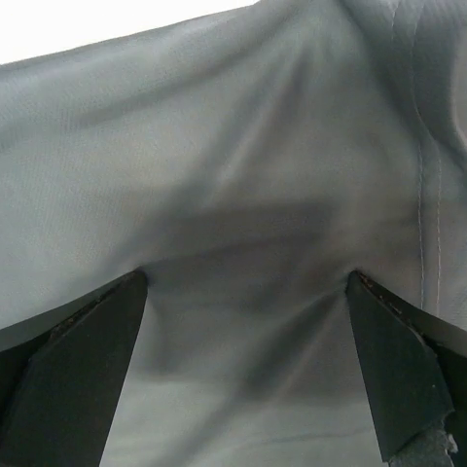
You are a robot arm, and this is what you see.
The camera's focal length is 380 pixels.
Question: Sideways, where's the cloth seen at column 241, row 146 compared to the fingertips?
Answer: For the cloth seen at column 241, row 146: 1 millimeter left.

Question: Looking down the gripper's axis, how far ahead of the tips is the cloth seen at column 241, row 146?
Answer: The cloth seen at column 241, row 146: 27 millimeters.

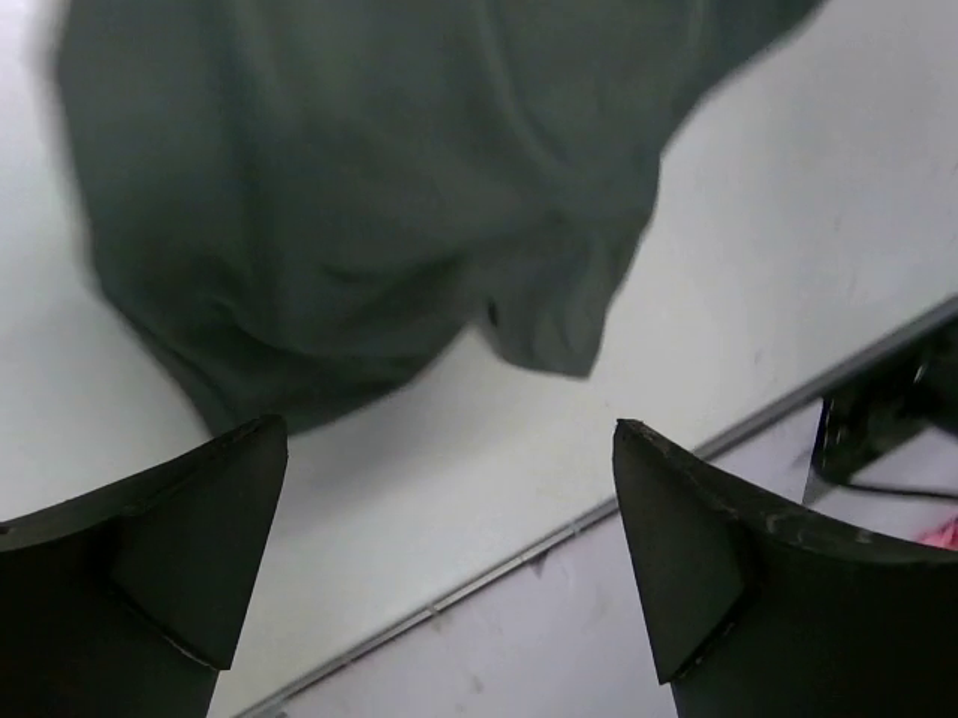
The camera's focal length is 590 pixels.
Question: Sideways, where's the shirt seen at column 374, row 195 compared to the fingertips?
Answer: For the shirt seen at column 374, row 195: 28 millimeters left.

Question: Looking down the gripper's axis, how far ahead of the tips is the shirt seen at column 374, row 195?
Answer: The shirt seen at column 374, row 195: 96 millimeters.

